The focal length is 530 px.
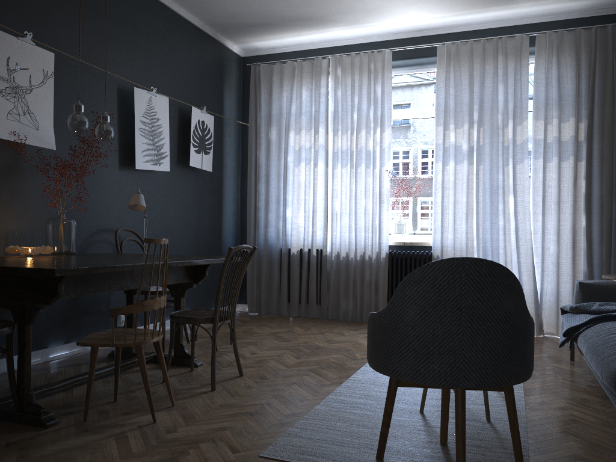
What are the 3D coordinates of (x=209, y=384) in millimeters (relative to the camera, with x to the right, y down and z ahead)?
(-572, 844, 3103)

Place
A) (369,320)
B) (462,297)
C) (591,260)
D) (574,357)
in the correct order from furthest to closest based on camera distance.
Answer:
(591,260)
(574,357)
(369,320)
(462,297)

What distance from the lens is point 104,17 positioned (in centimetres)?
411

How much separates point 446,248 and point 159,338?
3326mm

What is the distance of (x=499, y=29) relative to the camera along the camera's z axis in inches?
205

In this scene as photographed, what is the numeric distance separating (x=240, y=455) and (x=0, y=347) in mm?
1243

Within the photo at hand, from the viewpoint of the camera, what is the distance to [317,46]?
5.85 meters

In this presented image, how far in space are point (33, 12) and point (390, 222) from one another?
149 inches

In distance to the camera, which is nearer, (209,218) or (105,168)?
(105,168)

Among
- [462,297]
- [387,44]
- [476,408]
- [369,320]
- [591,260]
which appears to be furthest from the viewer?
[387,44]

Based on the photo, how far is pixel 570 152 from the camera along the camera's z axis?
482 cm

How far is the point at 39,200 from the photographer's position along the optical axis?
357cm

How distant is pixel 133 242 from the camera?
4.47 metres

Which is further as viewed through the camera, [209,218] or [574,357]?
[209,218]

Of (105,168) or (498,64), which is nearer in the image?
(105,168)

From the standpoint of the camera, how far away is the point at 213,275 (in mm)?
5683

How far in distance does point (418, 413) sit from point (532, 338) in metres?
0.89

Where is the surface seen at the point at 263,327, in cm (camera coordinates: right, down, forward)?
(-42, 84, 508)

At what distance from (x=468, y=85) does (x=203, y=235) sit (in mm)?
3015

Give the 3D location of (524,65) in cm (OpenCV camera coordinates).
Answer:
(201, -162, 495)

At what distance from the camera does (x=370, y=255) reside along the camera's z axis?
5.46m

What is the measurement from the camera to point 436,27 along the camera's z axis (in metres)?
5.38

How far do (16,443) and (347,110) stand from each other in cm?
432
